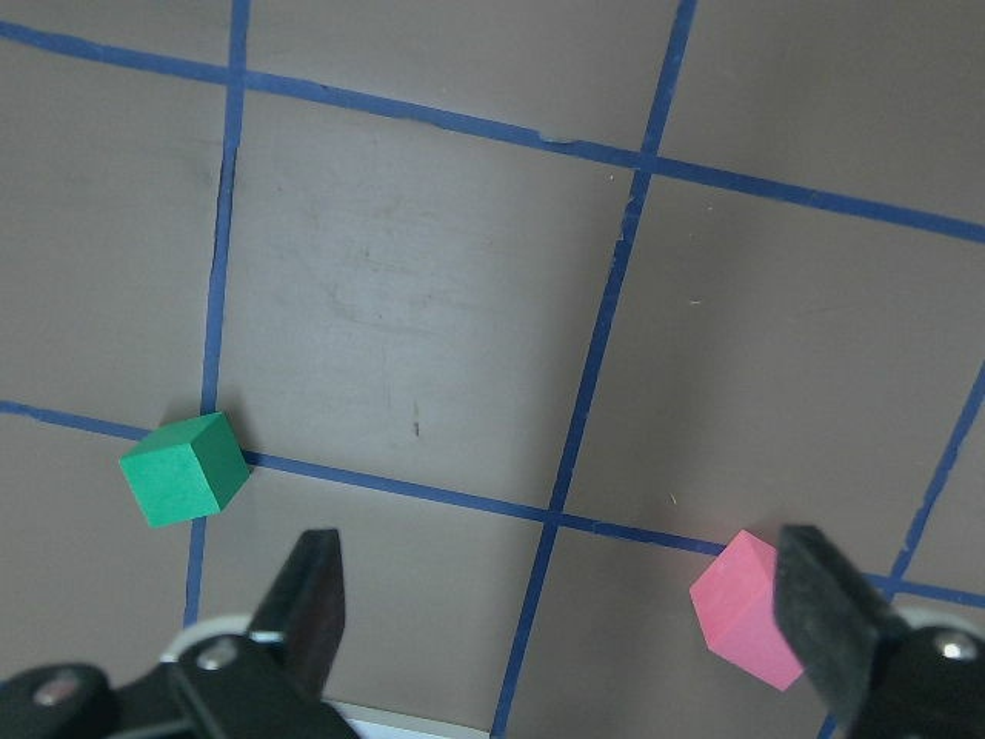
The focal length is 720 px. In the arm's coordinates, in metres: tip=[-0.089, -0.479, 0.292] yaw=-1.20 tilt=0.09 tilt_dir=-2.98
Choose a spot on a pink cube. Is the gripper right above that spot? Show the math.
Pink cube: pixel (733, 591)
Spot straight below the gripper: (543, 289)
Offset right in the picture ≈ 0.119 m
Offset up in the picture ≈ -0.188 m
Picture right, in the arm's axes = (cos(yaw), sin(yaw)) = (cos(-1.20), sin(-1.20)) = (0.362, -0.932)
Picture up, in the arm's axes = (-sin(yaw), cos(yaw)) = (0.932, 0.362)
Move = offset right × picture right + offset up × picture up = 0.119 × (0.362, -0.932) + (-0.188) × (0.932, 0.362) = (-0.132, -0.179) m
New position = tip + move = (-0.089, -0.479) + (-0.132, -0.179) = (-0.221, -0.658) m
Distance to move = √((-0.132)² + (-0.179)²) = 0.222 m
Lined up (within 0.02 m)? 0.222 ≥ 0.02, so no
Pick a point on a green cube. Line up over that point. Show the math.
Green cube: pixel (186, 470)
Spot straight below the gripper: (543, 289)
Offset right in the picture ≈ -0.216 m
Offset up in the picture ≈ -0.098 m
Picture right, in the arm's axes = (cos(yaw), sin(yaw)) = (cos(-1.20), sin(-1.20)) = (0.362, -0.932)
Picture up, in the arm's axes = (-sin(yaw), cos(yaw)) = (0.932, 0.362)
Move = offset right × picture right + offset up × picture up = -0.216 × (0.362, -0.932) + (-0.098) × (0.932, 0.362) = (-0.170, 0.166) m
New position = tip + move = (-0.089, -0.479) + (-0.170, 0.166) = (-0.259, -0.313) m
Distance to move = √((-0.170)² + 0.166²) = 0.238 m
Lined up before the move (within 0.02 m)? 0.238 ≥ 0.02, so no
